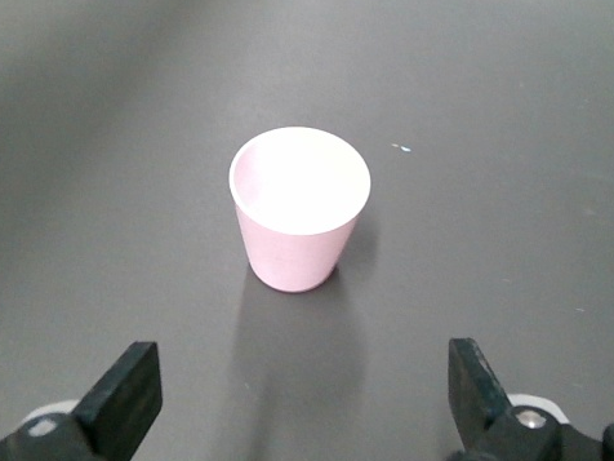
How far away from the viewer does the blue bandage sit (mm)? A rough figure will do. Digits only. Not in frame.
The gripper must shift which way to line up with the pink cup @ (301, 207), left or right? left
